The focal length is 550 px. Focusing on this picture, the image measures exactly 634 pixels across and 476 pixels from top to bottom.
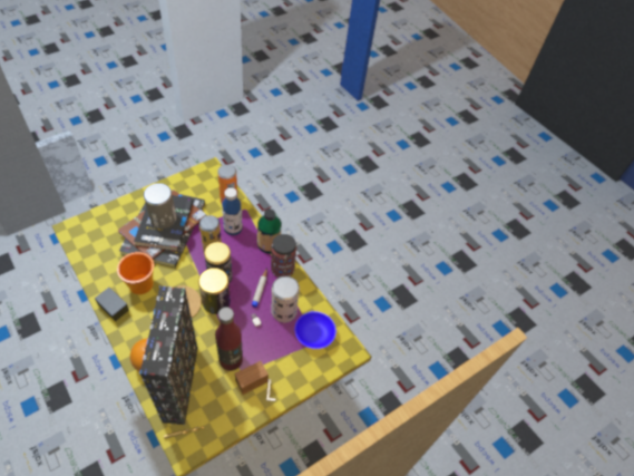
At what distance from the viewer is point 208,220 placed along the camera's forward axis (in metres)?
1.409

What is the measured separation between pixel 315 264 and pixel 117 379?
1001 mm

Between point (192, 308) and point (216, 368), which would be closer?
point (216, 368)

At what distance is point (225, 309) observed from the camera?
115.1 cm

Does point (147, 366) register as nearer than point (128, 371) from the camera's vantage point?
Yes

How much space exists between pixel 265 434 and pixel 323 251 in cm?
89.8

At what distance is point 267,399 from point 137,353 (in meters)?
0.320

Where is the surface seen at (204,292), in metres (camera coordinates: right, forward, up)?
(-0.273, 1.316, -0.133)

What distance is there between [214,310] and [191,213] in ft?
1.066

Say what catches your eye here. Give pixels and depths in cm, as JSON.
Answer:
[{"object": "can", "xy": [218, 258], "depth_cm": 135.7}, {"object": "cup", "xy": [137, 271], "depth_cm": 143.4}]

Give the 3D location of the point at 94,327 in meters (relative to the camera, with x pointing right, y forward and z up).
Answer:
(-0.950, 2.282, -0.381)

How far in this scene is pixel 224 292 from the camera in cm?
133.2

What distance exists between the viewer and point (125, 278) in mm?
1398

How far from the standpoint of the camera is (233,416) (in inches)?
49.15

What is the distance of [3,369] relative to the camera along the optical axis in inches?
84.09

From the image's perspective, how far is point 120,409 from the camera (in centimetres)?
208.7

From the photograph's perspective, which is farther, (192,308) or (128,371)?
(192,308)

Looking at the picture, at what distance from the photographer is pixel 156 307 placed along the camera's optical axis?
1.079 m
